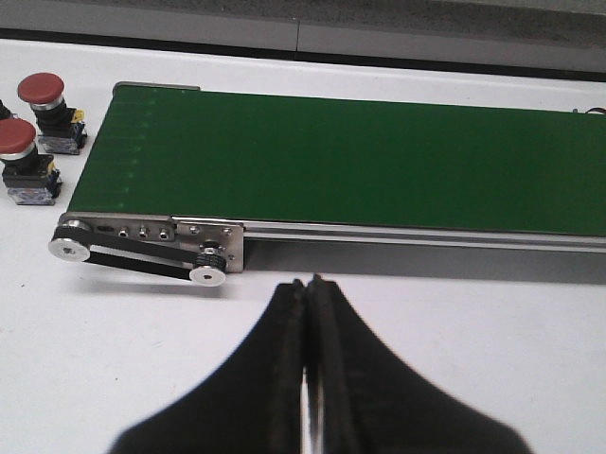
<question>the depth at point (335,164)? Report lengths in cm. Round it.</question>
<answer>39</answer>
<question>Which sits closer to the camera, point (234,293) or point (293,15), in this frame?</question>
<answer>point (234,293)</answer>
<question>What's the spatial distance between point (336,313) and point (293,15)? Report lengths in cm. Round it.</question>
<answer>51</answer>
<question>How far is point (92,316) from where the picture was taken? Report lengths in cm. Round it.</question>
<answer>36</answer>
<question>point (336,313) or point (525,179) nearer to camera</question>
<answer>point (336,313)</answer>
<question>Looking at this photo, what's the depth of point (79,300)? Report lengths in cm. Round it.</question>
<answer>37</answer>
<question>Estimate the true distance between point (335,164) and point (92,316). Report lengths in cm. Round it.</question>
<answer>23</answer>
